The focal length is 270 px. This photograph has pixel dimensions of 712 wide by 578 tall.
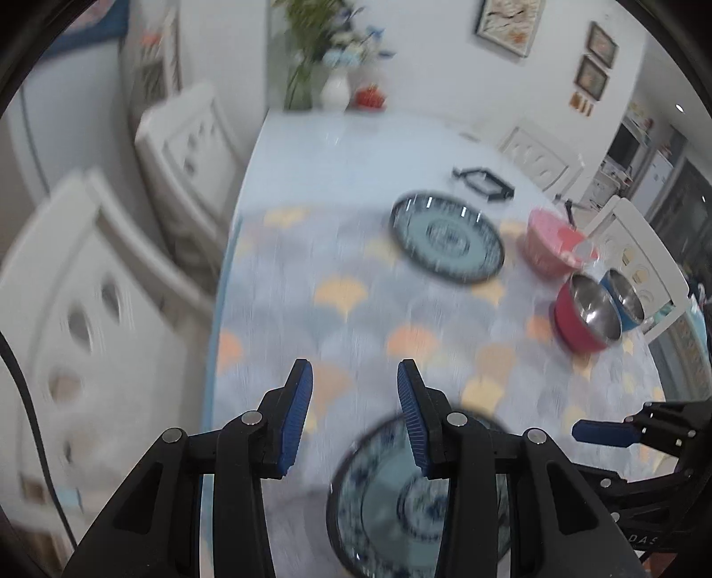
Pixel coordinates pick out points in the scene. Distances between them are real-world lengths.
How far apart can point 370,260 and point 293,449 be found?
0.27 meters

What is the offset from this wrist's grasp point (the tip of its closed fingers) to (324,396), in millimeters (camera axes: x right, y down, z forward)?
(-24, 51, 92)

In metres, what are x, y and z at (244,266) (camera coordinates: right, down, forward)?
(-0.123, -0.035, 0.293)

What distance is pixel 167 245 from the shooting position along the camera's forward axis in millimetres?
1086

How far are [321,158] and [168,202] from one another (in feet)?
1.01

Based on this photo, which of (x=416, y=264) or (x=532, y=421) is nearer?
(x=532, y=421)

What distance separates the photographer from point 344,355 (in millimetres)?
250

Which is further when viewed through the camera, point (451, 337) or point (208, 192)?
point (208, 192)

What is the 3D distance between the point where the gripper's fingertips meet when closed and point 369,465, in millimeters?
103

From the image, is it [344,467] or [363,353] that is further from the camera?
[363,353]

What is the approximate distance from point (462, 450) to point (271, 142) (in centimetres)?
66.9

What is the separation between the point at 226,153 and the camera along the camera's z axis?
1.845 ft

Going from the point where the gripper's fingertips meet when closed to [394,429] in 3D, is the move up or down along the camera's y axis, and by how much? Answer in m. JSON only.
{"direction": "down", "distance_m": 0.069}

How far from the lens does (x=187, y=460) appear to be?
0.189 feet

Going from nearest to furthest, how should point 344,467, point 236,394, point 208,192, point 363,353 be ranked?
point 344,467 → point 236,394 → point 363,353 → point 208,192

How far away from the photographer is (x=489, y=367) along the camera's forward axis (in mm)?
260

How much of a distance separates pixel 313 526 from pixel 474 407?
0.595 feet

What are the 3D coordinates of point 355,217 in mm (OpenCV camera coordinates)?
(4, -112, 374)

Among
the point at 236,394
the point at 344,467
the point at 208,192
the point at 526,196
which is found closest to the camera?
the point at 344,467

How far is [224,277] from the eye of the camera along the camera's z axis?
0.924 feet

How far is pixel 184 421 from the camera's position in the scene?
0.958ft

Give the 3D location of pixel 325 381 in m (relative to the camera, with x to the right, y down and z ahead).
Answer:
(-0.024, 0.074, 0.232)

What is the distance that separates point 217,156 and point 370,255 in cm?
46.7

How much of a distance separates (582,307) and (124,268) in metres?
0.62

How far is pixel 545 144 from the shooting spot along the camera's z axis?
64.3cm

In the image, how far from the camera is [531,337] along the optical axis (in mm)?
291

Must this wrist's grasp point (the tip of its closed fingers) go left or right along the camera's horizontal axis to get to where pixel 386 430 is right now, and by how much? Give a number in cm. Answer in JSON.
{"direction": "right", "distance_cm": 2.6}
